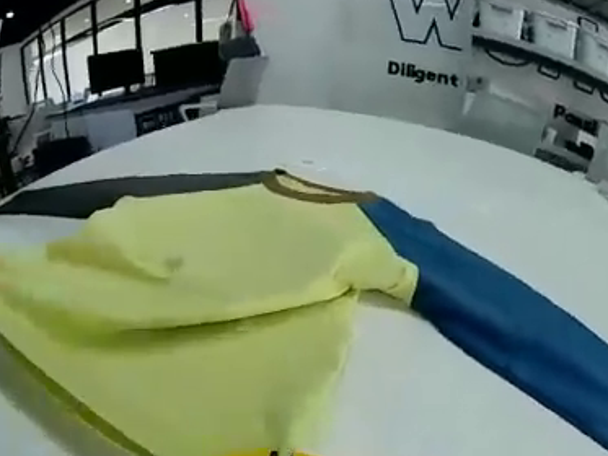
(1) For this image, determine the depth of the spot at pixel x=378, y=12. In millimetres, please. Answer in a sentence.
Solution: From the viewpoint of this photo, the spot at pixel x=378, y=12 is 2210 millimetres away.
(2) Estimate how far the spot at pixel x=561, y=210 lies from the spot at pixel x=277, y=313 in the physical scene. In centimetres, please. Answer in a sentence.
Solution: Going straight from the spot at pixel x=277, y=313 to the spot at pixel x=561, y=210 covers 52.4 centimetres.
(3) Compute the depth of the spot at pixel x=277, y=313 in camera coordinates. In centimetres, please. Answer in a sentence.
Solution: The range from the camera to the spot at pixel x=277, y=313 is 20.9 centimetres.
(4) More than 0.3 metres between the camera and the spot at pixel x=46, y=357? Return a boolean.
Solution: false
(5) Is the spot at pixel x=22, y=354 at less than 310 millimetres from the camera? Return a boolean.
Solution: true
